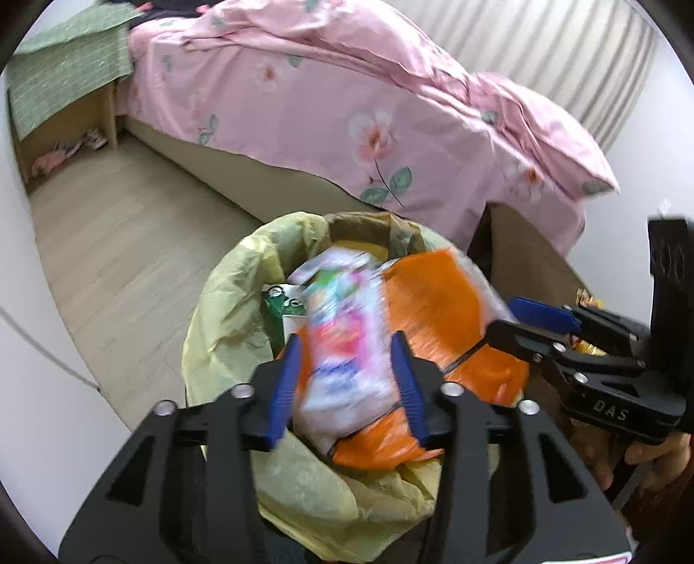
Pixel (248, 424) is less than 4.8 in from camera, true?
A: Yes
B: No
A

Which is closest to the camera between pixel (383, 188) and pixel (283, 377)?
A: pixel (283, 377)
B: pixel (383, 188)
A

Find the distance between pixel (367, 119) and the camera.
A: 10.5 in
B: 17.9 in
B

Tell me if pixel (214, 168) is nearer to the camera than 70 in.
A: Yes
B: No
A

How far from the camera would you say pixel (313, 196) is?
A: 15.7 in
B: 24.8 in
B

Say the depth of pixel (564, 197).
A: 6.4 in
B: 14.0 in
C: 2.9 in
B

